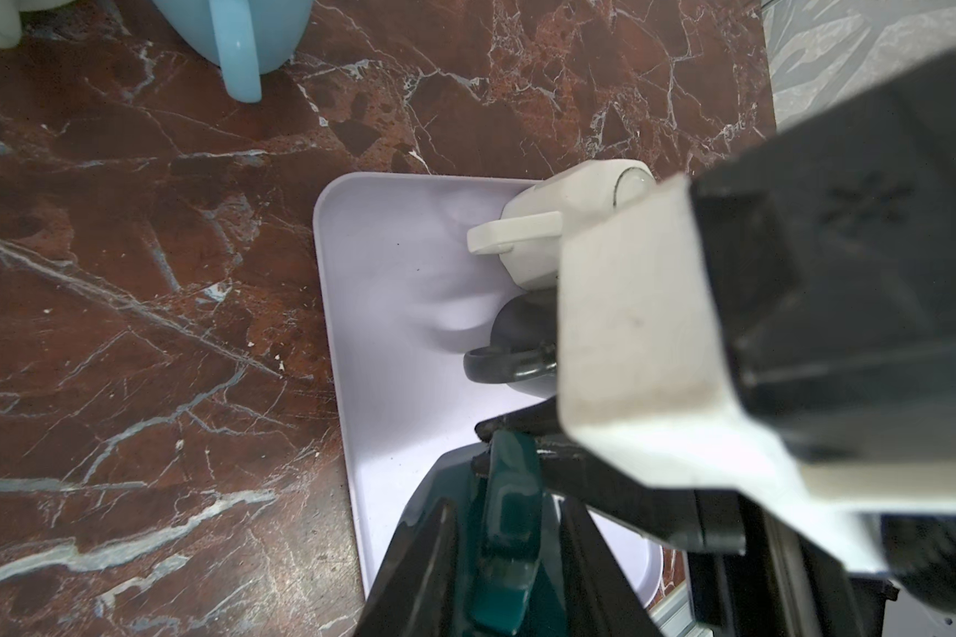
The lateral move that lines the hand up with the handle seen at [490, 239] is 1 centimetre to the left.
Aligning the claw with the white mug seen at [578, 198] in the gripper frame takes 5 centimetres to the right and 4 centimetres up.
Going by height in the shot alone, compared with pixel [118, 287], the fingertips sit lower.
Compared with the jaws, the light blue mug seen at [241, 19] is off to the left.
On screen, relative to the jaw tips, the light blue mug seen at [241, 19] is higher.
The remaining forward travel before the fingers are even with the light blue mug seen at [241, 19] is 12 centimetres.
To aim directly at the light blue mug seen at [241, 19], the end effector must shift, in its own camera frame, up.
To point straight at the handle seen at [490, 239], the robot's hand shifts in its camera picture up.
